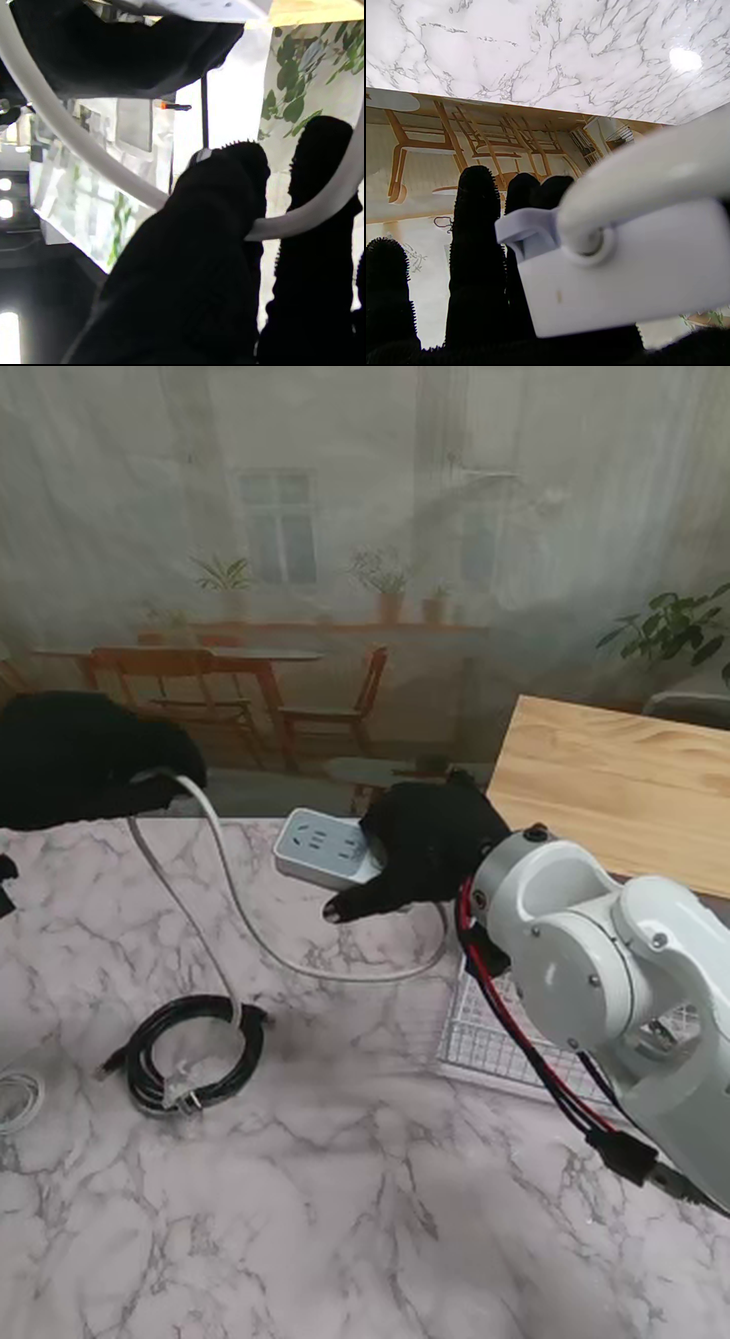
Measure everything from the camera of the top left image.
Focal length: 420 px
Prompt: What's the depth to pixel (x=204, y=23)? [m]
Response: about 0.23 meters

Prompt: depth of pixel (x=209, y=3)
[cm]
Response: about 20 centimeters

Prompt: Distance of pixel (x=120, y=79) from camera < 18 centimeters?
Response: no

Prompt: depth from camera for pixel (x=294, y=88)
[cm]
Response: about 96 centimeters

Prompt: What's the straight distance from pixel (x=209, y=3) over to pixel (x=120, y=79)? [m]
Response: about 0.07 meters

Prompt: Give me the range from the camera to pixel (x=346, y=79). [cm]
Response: about 80 centimeters

